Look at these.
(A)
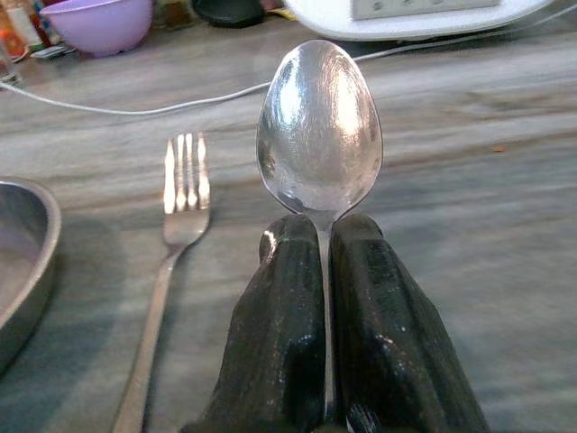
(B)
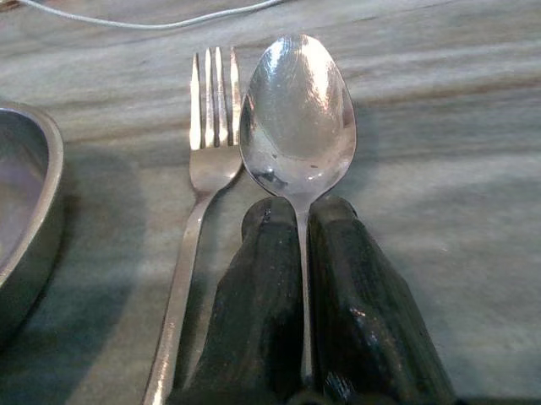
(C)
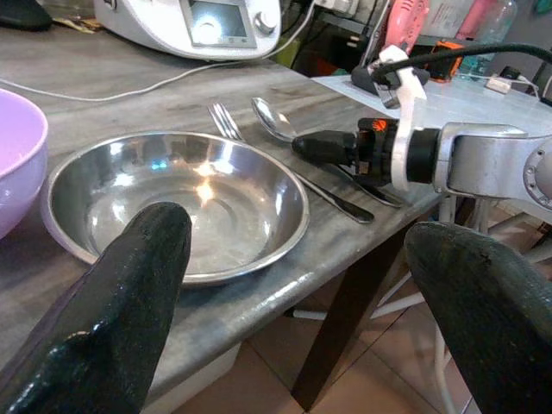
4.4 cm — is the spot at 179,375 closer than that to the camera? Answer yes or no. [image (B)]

no

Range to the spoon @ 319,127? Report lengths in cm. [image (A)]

11.9 cm

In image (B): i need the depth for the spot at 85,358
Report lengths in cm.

9.3 cm

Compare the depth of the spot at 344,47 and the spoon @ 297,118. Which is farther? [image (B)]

the spot at 344,47

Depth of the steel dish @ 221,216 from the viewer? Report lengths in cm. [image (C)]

25.4 cm

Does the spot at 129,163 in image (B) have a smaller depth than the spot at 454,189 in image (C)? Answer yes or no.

yes

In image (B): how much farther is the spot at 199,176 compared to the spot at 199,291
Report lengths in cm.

3.1 cm

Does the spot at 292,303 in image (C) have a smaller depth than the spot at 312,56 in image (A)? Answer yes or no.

no

